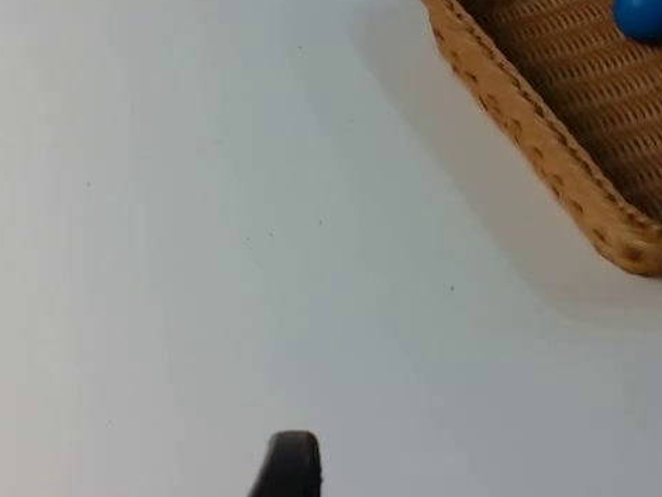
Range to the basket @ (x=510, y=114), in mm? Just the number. 543
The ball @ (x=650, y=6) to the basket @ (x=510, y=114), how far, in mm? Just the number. 145
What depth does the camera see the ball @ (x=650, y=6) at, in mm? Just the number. 601
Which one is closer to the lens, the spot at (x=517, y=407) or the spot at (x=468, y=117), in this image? spot at (x=517, y=407)
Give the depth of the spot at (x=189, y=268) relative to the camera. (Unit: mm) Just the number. 497
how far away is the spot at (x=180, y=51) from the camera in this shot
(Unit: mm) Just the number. 617
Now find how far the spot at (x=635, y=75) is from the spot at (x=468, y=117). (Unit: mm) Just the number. 123
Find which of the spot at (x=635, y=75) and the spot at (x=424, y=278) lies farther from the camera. spot at (x=635, y=75)
